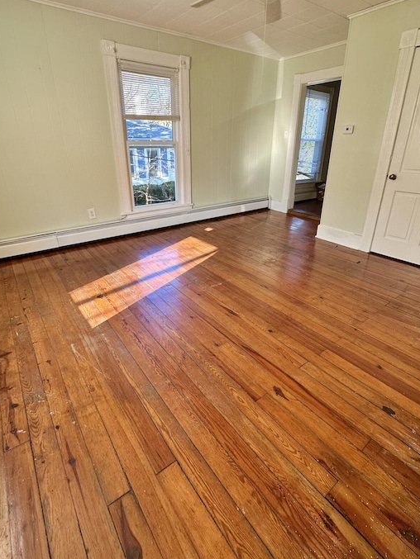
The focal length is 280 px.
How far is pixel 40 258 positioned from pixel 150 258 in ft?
4.06

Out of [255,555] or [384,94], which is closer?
[255,555]

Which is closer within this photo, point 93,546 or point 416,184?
point 93,546

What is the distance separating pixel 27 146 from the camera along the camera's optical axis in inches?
116

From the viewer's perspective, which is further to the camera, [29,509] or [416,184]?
[416,184]

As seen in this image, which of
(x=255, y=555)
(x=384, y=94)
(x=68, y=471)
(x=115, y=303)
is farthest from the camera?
(x=384, y=94)

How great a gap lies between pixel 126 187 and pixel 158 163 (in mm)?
611

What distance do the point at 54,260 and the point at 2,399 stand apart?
194 centimetres

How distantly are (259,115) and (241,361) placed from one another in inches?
174

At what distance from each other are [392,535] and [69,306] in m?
2.32

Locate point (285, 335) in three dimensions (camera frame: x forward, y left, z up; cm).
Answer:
(204, -54, -39)

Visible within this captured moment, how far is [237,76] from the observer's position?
163 inches

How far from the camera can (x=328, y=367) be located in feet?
5.82

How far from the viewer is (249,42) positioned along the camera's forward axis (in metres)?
3.70

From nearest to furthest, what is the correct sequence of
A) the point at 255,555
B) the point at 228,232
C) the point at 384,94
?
the point at 255,555, the point at 384,94, the point at 228,232

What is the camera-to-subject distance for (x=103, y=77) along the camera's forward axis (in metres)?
3.12

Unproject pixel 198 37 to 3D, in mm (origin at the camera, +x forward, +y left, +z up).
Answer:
(3551, 147, 3286)

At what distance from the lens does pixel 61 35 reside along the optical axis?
2.77m

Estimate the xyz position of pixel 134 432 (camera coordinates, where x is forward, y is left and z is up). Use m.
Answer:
(1.41, 0.36, -0.72)

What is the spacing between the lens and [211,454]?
1313 millimetres

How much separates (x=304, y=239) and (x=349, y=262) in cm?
81

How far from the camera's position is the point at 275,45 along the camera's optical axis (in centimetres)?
379

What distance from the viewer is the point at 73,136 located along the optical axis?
317cm
